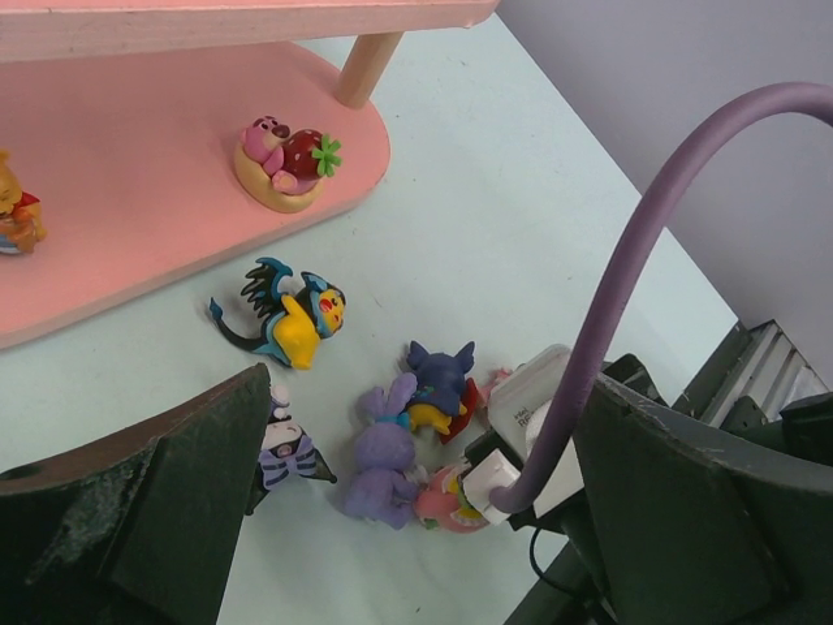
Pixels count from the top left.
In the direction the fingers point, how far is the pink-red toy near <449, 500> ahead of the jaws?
1.1 cm.
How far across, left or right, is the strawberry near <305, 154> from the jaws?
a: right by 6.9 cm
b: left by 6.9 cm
b
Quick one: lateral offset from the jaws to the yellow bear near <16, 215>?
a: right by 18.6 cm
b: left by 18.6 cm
b
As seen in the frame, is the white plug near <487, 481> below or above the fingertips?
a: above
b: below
b
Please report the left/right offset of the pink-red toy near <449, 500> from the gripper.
Right by 1.7 cm.
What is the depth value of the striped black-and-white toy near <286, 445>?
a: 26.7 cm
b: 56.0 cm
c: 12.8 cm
a
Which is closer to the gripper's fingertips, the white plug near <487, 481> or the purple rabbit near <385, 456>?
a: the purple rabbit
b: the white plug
b
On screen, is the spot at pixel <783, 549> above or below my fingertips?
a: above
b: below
b
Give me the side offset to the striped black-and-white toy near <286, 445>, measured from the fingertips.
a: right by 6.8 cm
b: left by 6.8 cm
b
